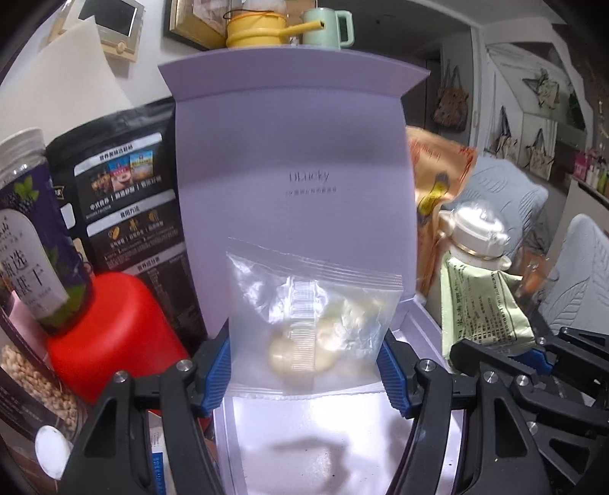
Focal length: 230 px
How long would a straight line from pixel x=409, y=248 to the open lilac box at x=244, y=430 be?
9.8 in
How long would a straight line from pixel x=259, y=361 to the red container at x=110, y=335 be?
3.5 in
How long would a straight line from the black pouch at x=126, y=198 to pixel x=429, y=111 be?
123.6 in
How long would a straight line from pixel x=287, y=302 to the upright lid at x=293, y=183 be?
4.9 in
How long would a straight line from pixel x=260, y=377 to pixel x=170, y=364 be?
3.5 in
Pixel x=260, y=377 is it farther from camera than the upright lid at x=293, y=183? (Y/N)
N
